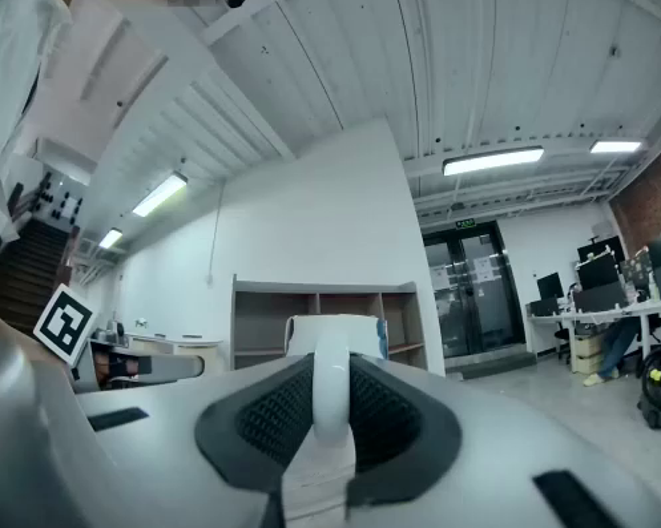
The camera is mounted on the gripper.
What depth does the camera see the point at 519,250 at in m? Number only.
Answer:
2.85
Which one is deeper in the image, the point at 382,166 or the point at 317,347?
Answer:
point at 382,166
delta depth the point at 162,232 vs the point at 185,88 in m? Number only.
Answer:
1.57
the depth at the point at 383,172 in m? Number only.
Answer:
1.41
Is it more than 2 metres from the camera to the point at 386,241? Write 1 for yes and 0 for no.
Answer:
0
